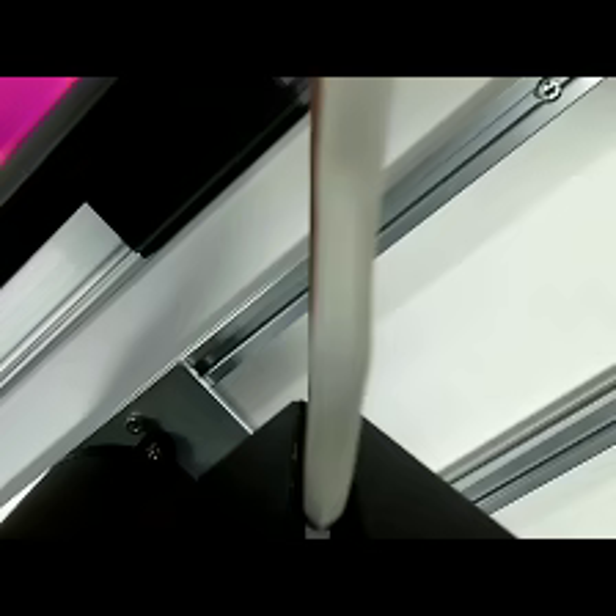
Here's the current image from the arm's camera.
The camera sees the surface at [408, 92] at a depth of 250 millimetres.
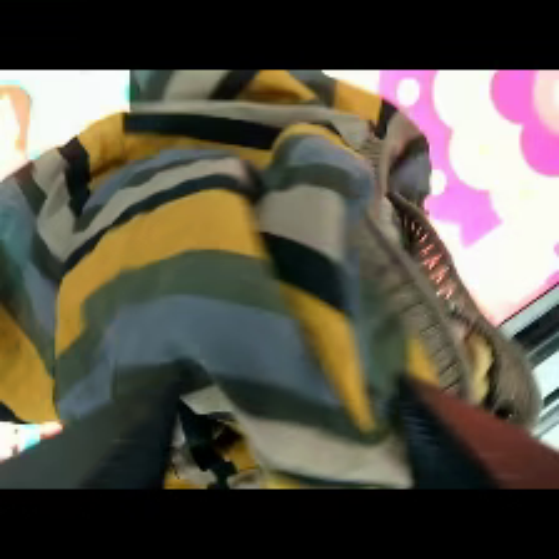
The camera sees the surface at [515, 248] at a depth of 413 millimetres.
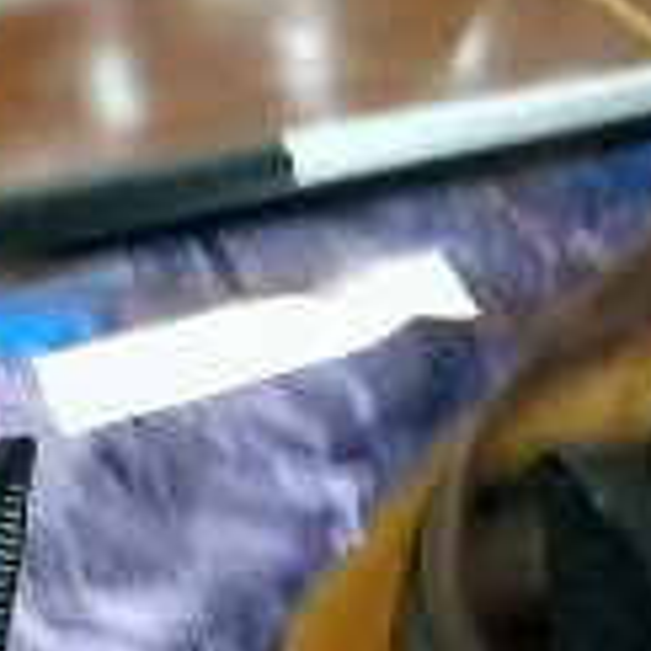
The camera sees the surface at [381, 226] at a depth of 1012 millimetres.
